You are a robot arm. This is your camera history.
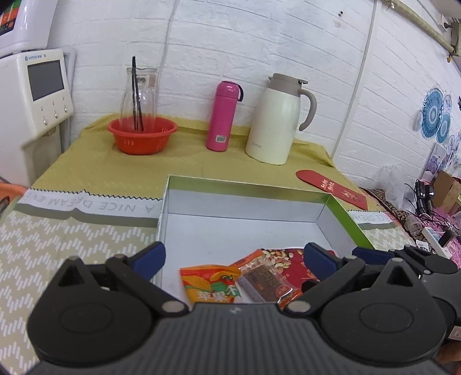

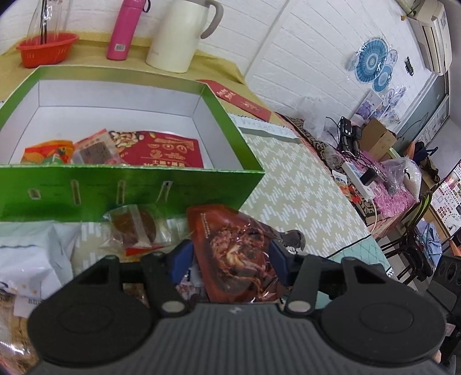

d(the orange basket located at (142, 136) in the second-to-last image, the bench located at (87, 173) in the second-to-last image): 14.7 centimeters.
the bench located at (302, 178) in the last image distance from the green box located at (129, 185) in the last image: 30.9 centimeters.
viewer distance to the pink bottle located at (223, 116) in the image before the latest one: 55.1 centimeters.
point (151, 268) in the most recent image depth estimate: 8.1 centimeters.
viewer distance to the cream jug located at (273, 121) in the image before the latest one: 55.3 centimeters.
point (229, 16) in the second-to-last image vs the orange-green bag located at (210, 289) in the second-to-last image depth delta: 24.3 centimeters.
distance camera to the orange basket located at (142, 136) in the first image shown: 42.2 centimeters.
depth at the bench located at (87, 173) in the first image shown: 35.3 centimeters.
